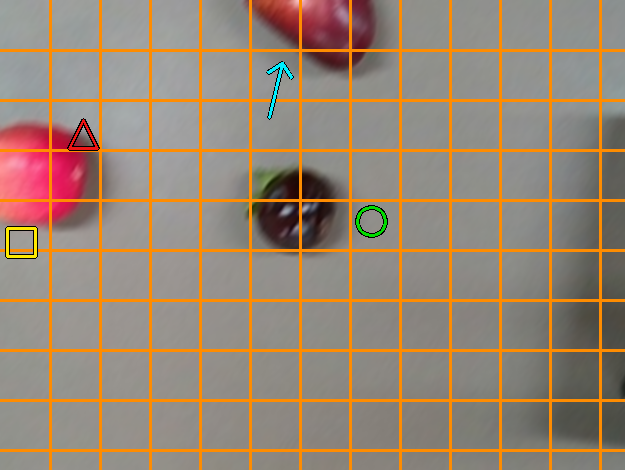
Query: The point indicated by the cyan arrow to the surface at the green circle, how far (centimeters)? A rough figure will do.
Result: 14
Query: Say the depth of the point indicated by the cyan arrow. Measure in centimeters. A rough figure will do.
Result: 61
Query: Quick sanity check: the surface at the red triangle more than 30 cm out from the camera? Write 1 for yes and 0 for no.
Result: 1
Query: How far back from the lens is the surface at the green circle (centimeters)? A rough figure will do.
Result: 62
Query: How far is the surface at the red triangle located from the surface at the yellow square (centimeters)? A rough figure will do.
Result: 10
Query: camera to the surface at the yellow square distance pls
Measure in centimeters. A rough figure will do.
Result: 62
